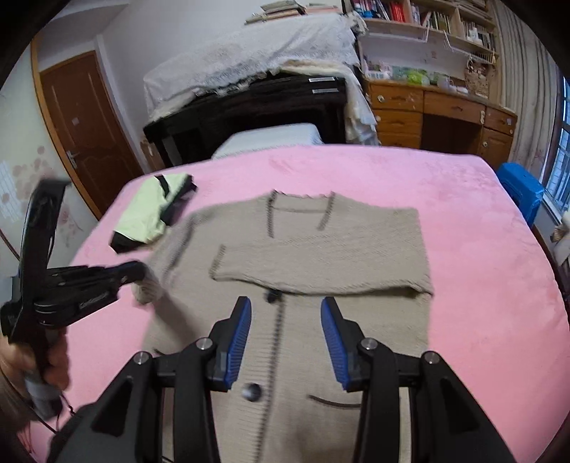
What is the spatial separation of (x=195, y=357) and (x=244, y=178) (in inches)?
25.90

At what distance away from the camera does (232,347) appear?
0.083m

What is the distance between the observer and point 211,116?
1.233 metres

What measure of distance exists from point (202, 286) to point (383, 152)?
681mm

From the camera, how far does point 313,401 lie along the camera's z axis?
24.7 centimetres

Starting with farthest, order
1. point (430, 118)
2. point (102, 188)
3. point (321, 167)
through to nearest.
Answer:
point (102, 188), point (430, 118), point (321, 167)

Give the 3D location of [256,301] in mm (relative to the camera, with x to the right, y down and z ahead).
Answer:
(-51, 98, 371)

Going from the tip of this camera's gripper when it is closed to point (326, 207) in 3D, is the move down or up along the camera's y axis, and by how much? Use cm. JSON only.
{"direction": "up", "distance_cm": 12.7}

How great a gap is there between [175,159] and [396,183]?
5.977 feet

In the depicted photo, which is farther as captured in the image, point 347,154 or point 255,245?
point 347,154

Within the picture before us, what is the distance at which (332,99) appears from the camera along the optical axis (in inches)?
40.18

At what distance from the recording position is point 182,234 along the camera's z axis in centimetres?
52.5

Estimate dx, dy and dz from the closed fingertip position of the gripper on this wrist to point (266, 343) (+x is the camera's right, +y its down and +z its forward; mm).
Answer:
(-31, 116, 188)

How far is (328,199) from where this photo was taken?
0.517m

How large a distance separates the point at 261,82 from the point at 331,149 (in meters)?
0.868

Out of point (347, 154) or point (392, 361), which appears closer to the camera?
point (392, 361)

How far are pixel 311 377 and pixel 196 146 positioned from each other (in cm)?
197.2

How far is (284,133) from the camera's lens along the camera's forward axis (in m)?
1.124

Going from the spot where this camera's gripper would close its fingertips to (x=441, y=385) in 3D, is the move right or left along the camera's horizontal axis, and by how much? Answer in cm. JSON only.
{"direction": "right", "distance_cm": 5.6}

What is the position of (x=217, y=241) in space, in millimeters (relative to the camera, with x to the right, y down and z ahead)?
(-158, -11, 493)

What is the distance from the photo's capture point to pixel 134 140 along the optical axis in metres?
1.972

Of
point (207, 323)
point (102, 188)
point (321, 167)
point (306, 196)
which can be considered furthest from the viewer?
point (102, 188)

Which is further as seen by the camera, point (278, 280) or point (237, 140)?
point (237, 140)

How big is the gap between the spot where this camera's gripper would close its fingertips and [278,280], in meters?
0.260

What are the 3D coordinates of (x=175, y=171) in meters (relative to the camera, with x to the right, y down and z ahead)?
(-0.512, -0.346, 0.878)

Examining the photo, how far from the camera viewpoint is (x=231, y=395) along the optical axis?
0.876ft

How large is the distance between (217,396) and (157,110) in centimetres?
188.3
